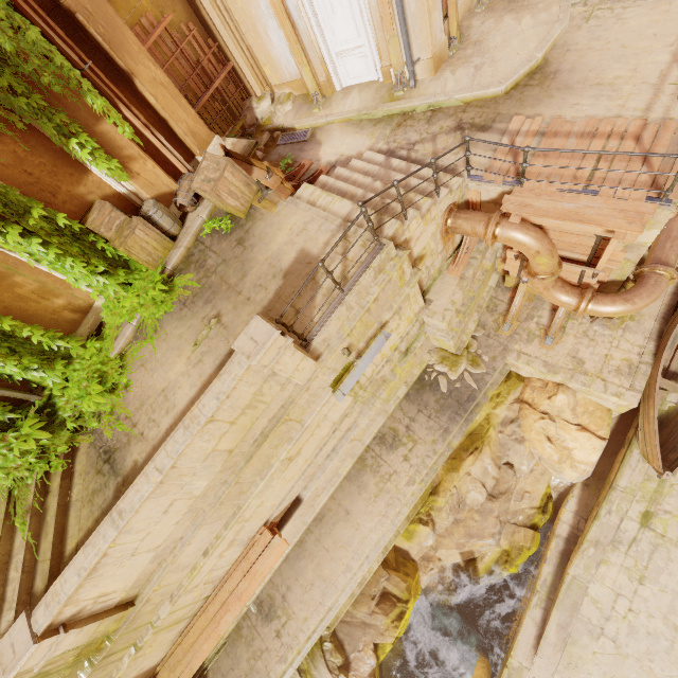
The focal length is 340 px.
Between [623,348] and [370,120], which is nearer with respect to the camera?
[623,348]

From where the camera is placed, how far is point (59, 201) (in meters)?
6.82

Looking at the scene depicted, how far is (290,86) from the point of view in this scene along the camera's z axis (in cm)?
1031

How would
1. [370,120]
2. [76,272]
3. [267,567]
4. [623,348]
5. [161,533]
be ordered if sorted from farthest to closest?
[370,120]
[623,348]
[267,567]
[76,272]
[161,533]

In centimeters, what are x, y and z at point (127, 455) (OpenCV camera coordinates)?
(-410, 225, 658)

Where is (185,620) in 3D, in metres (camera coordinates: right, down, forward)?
(-3.42, 6.29, 7.58)

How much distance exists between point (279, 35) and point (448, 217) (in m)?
7.05

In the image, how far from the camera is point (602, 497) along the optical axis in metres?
8.75

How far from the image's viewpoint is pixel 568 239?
7250mm

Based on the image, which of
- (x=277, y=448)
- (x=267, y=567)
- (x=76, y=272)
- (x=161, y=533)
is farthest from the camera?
(x=267, y=567)

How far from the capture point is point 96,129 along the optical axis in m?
6.63

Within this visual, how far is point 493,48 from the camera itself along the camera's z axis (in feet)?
26.8

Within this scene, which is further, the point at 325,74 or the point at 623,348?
the point at 325,74

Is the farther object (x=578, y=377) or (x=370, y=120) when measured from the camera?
(x=370, y=120)

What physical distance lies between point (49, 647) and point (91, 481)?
260cm

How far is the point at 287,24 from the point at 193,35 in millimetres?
2643

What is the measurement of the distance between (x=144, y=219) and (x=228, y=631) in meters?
10.6

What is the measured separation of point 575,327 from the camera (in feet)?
28.1

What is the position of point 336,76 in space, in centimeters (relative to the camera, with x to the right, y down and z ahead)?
(-7, -734, 948)

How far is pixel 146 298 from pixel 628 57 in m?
11.4

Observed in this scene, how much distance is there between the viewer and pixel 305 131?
32.5 feet

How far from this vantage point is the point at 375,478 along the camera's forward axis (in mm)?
9078

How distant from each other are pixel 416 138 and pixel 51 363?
32.1ft
